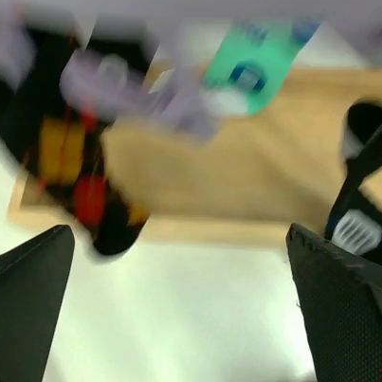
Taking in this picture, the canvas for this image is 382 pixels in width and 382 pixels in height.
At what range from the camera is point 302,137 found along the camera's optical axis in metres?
0.507

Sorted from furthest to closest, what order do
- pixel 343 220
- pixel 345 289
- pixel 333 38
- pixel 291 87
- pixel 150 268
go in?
1. pixel 333 38
2. pixel 291 87
3. pixel 150 268
4. pixel 343 220
5. pixel 345 289

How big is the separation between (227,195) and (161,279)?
0.437 ft

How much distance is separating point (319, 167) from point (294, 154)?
35 millimetres

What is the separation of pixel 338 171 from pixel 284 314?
0.194 metres

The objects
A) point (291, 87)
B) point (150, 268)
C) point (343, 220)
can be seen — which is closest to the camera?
point (343, 220)

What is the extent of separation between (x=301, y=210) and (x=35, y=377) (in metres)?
0.404

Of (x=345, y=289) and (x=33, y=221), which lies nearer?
(x=345, y=289)

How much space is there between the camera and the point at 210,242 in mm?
451

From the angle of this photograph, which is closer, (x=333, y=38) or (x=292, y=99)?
(x=292, y=99)

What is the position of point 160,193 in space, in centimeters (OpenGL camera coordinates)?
(-4.0, -0.2, -48.2)

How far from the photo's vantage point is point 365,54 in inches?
22.25

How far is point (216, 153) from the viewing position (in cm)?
50.1

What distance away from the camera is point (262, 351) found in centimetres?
41.5

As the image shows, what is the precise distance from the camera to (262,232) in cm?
41.3

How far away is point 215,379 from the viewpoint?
1.330 feet

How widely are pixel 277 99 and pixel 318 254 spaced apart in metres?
0.449

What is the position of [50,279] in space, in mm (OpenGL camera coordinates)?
(-48, -30, -124)

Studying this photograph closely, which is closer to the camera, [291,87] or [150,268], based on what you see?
[150,268]

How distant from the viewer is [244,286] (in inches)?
17.36

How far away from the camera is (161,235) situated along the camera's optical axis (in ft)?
1.433

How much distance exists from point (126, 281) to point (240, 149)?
227mm

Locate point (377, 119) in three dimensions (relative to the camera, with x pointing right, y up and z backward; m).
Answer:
(0.154, 0.059, -0.310)
